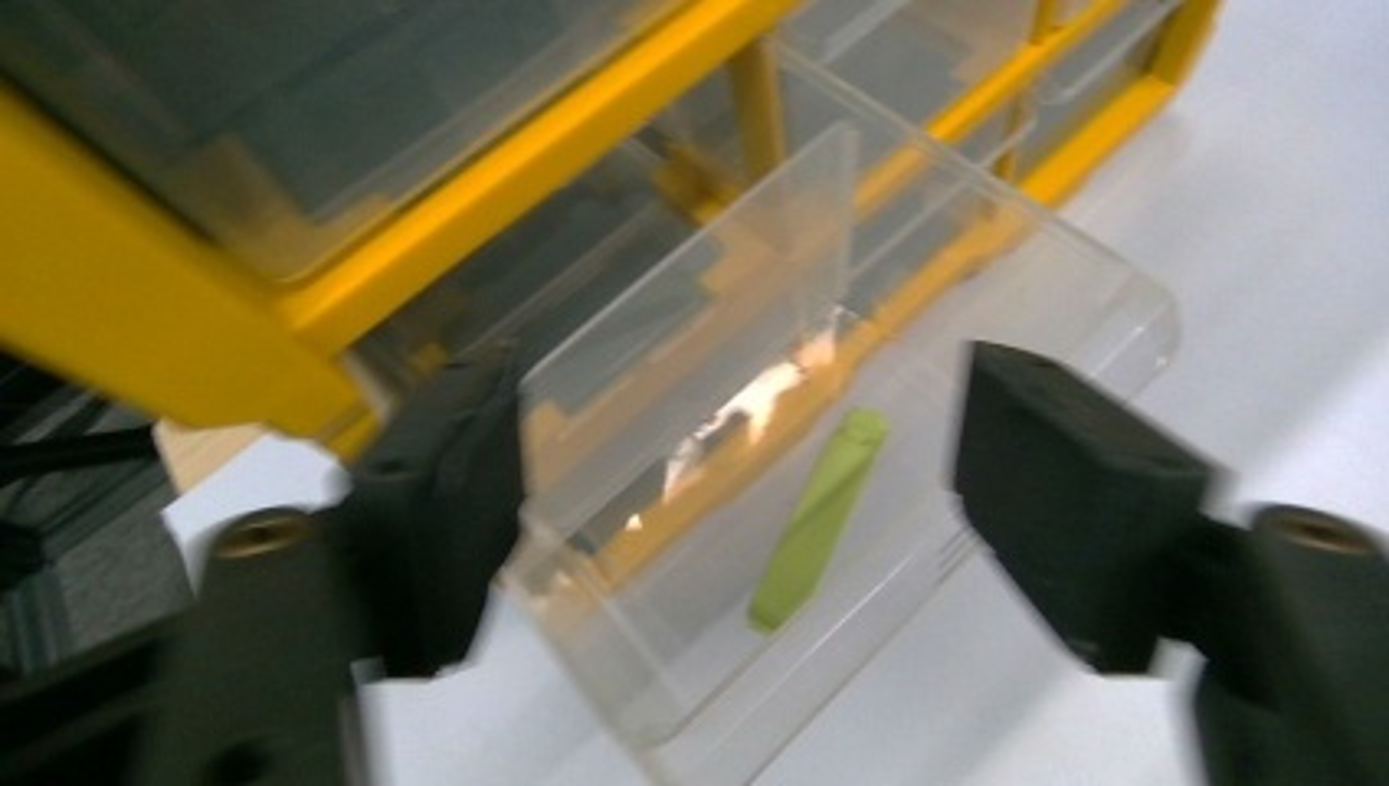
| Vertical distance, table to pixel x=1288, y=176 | 0 cm |
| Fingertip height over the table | 21 cm |
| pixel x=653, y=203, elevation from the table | 12 cm |
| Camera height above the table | 31 cm |
